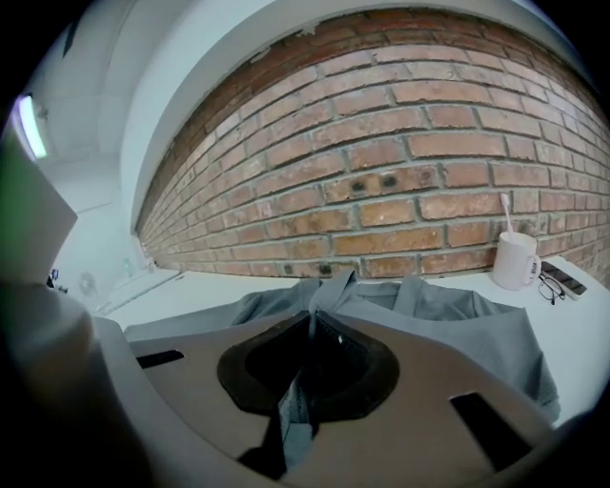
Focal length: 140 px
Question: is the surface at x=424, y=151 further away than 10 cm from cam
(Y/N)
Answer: Y

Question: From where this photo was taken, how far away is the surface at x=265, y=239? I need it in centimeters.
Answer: 39.6 cm

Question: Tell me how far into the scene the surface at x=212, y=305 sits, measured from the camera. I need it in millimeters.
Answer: 333 mm

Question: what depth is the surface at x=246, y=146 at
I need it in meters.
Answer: 0.328 m

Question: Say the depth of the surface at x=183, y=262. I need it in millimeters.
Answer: 723 mm

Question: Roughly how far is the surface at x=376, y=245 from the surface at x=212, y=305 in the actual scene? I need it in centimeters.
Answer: 44.8 cm

